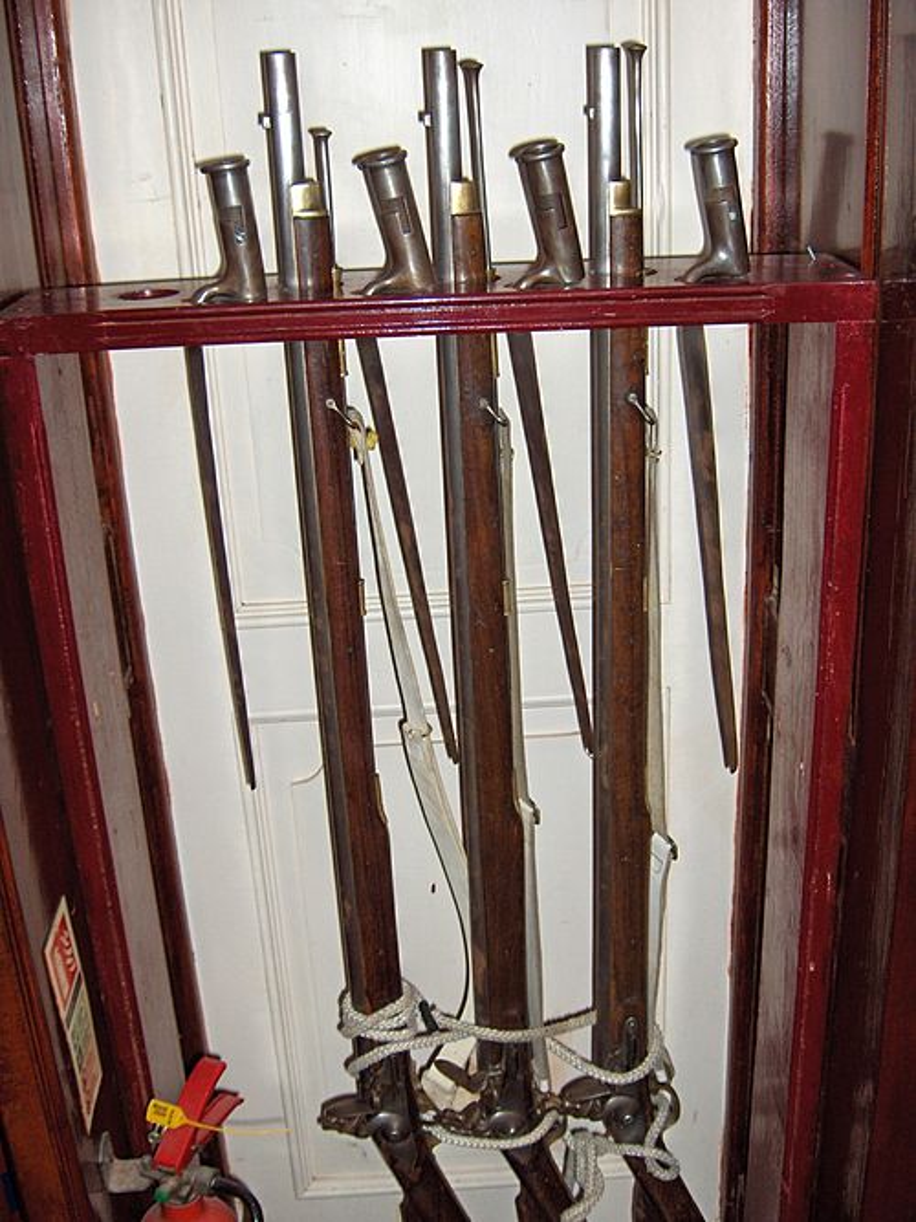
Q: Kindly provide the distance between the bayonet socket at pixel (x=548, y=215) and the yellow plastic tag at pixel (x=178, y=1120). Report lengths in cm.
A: Approximately 81.0 cm.
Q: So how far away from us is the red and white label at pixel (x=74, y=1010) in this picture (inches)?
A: Around 68.1 in.
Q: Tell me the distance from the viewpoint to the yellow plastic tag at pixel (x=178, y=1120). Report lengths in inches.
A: Estimated at 71.6 in.
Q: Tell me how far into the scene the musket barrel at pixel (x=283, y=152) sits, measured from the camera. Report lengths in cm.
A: I'd estimate 163.7 cm.
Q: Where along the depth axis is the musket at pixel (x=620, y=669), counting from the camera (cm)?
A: Approximately 176.3 cm.
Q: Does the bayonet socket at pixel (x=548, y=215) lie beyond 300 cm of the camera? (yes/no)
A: no
